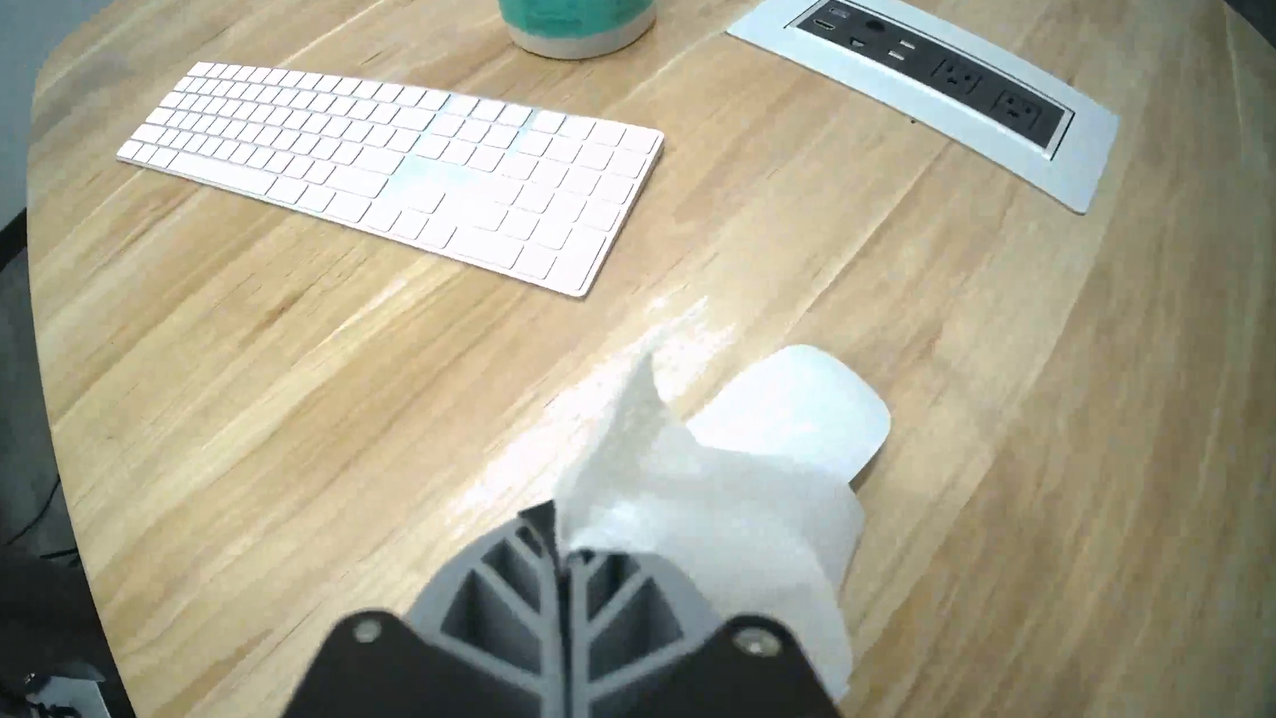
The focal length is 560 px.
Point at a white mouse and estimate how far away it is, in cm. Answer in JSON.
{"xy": [798, 406], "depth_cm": 21.2}
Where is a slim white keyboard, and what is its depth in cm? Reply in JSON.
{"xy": [523, 193], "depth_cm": 29.8}
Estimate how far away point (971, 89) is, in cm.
30.2
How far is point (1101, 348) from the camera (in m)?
0.218
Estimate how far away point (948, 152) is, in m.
0.282
